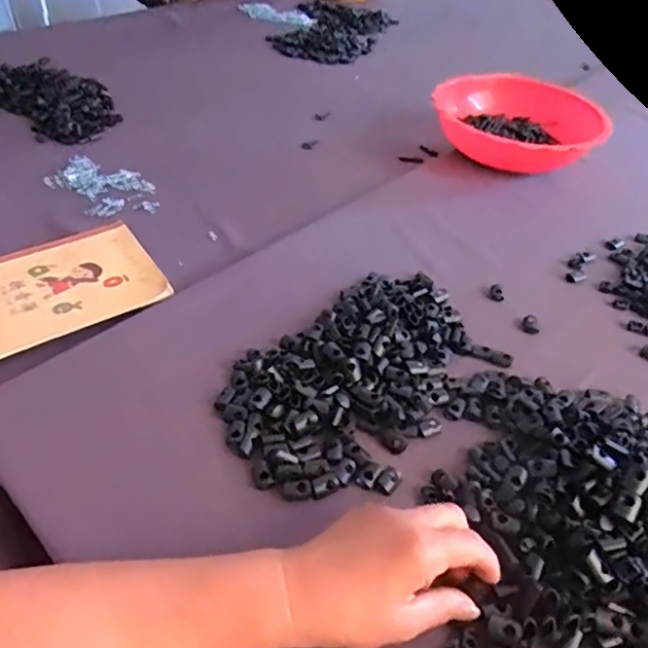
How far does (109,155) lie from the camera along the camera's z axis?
85.1 cm

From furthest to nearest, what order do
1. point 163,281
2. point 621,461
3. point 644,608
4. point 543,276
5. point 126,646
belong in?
point 543,276
point 163,281
point 621,461
point 644,608
point 126,646

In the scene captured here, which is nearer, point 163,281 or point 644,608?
point 644,608

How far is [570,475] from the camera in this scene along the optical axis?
406 mm

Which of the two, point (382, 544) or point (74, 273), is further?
point (74, 273)

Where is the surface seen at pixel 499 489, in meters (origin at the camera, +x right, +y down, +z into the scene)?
(0.128, 0.121, 0.404)

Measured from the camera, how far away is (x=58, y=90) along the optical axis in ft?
2.89

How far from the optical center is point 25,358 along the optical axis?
19.70 inches

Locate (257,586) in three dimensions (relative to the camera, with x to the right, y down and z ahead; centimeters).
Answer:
(-3.7, 14.7, 30.9)

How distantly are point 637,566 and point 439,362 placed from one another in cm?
21.8

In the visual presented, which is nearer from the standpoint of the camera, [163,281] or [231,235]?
[163,281]

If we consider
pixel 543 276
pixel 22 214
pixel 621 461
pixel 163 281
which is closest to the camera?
pixel 621 461

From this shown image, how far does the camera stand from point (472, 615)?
346 mm

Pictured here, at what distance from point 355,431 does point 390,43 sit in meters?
1.15

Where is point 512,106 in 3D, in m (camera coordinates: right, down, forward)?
(0.287, -0.332, 0.843)

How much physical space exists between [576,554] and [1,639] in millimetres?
338

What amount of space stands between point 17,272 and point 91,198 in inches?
7.38

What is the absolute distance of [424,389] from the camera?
48.8 centimetres

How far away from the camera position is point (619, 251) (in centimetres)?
68.0

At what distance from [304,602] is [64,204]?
0.66 meters

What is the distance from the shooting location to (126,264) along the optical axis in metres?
0.59

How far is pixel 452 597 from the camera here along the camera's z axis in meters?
0.34

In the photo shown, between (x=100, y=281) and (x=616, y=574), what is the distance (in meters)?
0.52
